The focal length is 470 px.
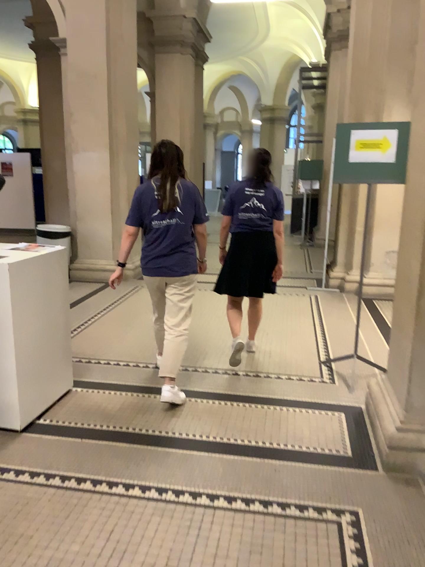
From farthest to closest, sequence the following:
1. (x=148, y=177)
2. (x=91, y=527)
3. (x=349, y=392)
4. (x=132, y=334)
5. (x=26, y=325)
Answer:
(x=132, y=334) → (x=349, y=392) → (x=148, y=177) → (x=26, y=325) → (x=91, y=527)

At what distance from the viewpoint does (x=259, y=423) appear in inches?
112

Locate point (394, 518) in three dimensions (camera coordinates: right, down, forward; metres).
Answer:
(0.80, 1.06, 2.07)

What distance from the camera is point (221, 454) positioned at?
8.29 feet

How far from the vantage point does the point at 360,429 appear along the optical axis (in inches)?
109

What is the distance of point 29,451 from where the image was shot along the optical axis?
2510 mm

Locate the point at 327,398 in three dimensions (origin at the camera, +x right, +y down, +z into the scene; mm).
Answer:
(774, 809, 3150)

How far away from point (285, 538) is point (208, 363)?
1868 mm

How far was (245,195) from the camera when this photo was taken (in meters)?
3.61

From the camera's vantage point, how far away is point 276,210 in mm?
3588

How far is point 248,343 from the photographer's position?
4.03 meters

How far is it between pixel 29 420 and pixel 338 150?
8.86 ft

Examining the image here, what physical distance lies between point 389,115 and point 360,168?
0.38 metres

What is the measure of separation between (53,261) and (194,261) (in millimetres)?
882

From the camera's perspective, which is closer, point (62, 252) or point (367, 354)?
point (62, 252)

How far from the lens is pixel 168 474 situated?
235 cm

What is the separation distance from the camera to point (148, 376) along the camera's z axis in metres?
3.49

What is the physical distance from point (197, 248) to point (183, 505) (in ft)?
5.13

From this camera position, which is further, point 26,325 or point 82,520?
point 26,325

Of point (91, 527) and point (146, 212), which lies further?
point (146, 212)

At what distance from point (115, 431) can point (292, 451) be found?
3.26 ft

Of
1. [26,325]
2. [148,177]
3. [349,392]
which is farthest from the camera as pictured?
[349,392]

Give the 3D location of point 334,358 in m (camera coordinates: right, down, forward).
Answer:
(0.98, 0.65, 3.76)
